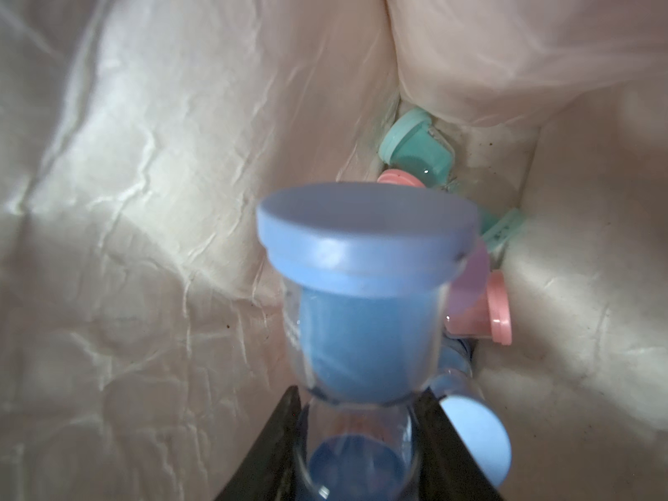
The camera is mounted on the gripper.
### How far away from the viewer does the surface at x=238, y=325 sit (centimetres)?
Seen from the camera, the surface at x=238, y=325 lies at a depth of 15.0 centimetres.

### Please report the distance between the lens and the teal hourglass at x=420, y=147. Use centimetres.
The camera is separated from the teal hourglass at x=420, y=147 by 18.6 centimetres.

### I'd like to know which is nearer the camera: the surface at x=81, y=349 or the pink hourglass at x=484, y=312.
Comparing how far the surface at x=81, y=349 and the pink hourglass at x=484, y=312 are from the camera, the nearer is the surface at x=81, y=349.

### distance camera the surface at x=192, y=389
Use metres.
Relative to the camera, the surface at x=192, y=389 sits at a depth of 0.126 metres.

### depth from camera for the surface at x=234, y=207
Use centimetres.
In camera coordinates, the surface at x=234, y=207 has a depth of 10.6 centimetres.

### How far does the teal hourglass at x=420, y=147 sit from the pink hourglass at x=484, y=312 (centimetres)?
As the crow flies, the pink hourglass at x=484, y=312 to the teal hourglass at x=420, y=147 is 10.7 centimetres.

